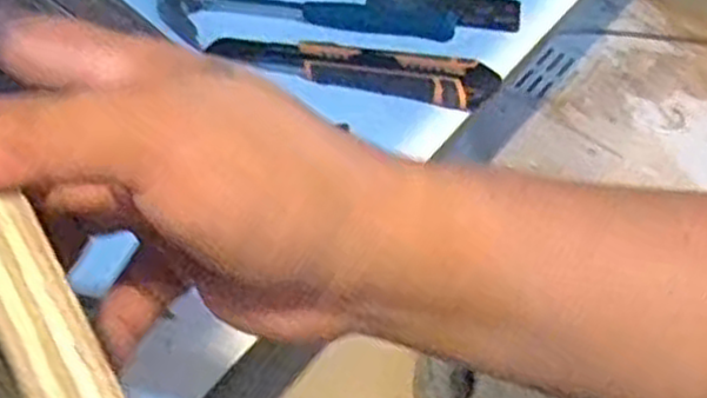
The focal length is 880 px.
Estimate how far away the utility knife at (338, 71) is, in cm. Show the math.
Edge pixels: (206, 51), (499, 89)
Real span parallel to the image plane ≈ 24.0 cm
Span in the image = √((499 - 206)² + (89 - 51)²) = 295 px
Depth = focal length · real span / span in the image = 880 · 24.0 / 295 = 71.6 cm
